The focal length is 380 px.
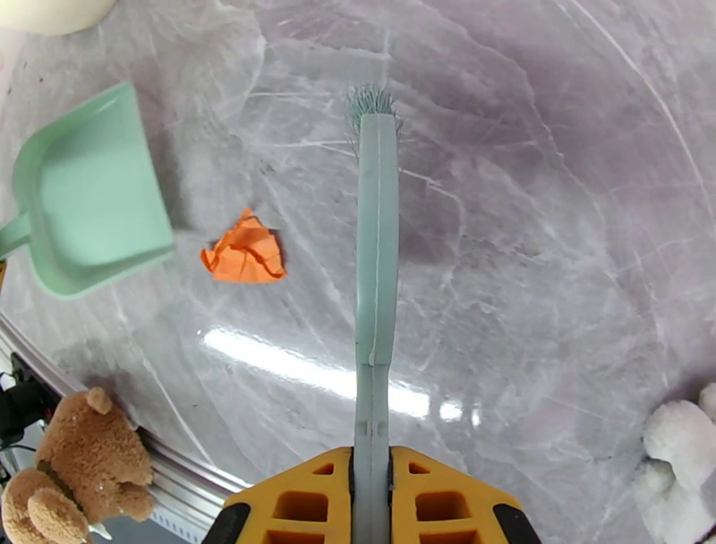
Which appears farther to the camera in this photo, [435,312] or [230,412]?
[230,412]

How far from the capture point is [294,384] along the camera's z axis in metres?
0.273

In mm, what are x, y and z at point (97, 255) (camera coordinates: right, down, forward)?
(-215, -14, 240)

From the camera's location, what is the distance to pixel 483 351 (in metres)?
0.245

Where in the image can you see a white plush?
(679, 447)

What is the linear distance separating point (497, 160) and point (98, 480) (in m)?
0.452

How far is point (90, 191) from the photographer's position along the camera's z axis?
22.8 centimetres

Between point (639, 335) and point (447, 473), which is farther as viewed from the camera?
point (639, 335)

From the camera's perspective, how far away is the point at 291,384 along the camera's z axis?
0.274m

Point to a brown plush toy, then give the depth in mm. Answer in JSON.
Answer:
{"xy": [80, 456], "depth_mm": 247}

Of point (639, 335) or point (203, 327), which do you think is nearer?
point (639, 335)

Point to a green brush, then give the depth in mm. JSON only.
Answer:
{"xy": [377, 233], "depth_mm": 86}

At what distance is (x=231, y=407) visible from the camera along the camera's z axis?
28.9cm

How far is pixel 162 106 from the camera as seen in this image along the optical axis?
26.2 centimetres

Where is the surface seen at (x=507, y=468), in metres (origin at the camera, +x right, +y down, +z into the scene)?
(0.111, 0.155, 0.253)

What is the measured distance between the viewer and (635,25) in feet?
0.605

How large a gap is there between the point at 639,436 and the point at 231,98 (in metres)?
0.430

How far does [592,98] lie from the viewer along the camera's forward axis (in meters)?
0.206

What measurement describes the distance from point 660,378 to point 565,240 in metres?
0.150

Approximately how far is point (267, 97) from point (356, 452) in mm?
248
